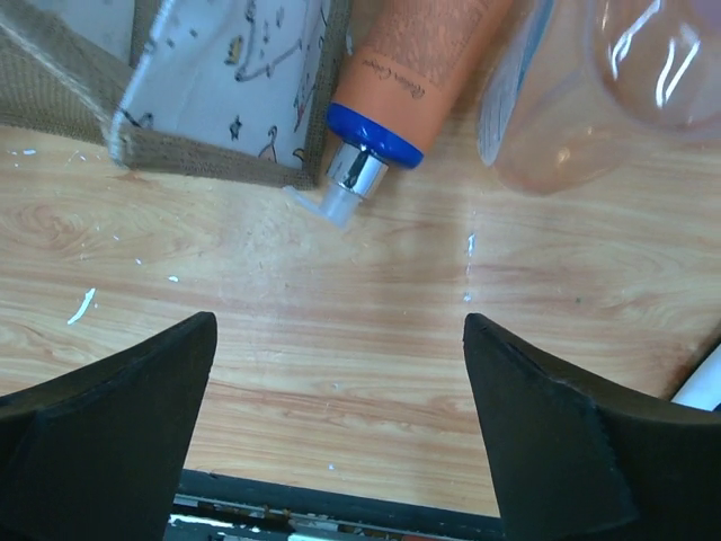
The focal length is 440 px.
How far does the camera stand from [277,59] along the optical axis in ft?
0.587

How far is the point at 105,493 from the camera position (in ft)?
0.281

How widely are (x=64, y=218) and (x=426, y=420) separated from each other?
0.274 metres

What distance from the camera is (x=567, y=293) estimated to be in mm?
259

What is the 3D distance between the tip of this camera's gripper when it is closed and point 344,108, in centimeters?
11.3

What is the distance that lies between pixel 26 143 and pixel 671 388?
0.435m

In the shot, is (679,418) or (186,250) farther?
(186,250)

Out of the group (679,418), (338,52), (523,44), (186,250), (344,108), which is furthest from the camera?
(186,250)

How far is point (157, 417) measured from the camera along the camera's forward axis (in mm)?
108

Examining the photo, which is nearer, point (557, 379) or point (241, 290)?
point (557, 379)

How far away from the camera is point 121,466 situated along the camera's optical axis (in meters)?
0.091

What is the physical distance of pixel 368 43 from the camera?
8.15 inches

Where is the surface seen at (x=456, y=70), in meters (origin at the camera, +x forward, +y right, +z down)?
(0.206, 0.047, -0.093)

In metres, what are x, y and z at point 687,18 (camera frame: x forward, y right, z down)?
(0.085, 0.065, -0.049)

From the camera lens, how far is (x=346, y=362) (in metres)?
0.282

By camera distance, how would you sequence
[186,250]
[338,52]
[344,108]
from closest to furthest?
1. [344,108]
2. [338,52]
3. [186,250]

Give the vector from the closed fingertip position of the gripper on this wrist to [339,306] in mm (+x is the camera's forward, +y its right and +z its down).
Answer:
(128, -5, 5)

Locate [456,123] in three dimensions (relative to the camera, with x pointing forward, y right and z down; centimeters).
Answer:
(25.1, 5.7, -8.3)

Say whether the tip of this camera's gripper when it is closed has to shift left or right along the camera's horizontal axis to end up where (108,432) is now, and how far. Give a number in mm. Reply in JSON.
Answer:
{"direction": "left", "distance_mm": 43}

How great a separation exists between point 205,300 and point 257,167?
0.127 meters

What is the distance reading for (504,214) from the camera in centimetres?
25.6

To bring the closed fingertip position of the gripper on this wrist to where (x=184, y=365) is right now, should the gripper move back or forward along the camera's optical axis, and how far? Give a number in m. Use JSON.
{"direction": "back", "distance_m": 0.025}

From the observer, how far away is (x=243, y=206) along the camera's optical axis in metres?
0.274

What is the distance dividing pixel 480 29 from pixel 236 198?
165 mm

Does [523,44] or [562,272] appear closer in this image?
[523,44]

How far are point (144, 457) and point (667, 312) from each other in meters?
0.278

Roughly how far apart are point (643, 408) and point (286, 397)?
24.7 centimetres
